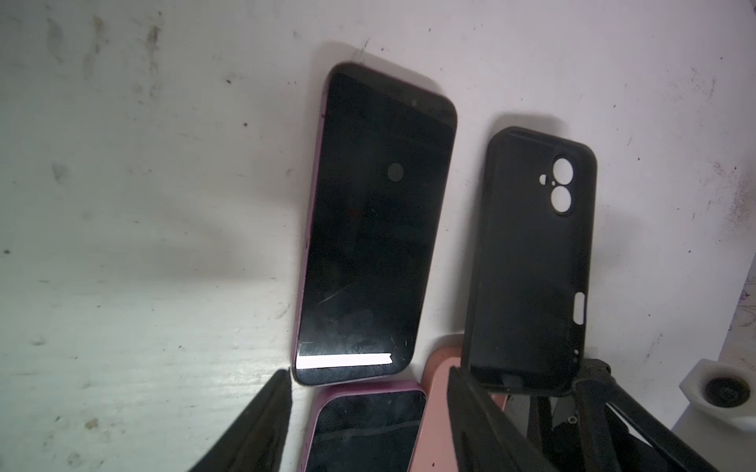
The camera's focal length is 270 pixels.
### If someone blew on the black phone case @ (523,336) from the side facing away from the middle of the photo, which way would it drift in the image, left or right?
left

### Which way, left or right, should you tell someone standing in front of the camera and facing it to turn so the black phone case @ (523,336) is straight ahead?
left

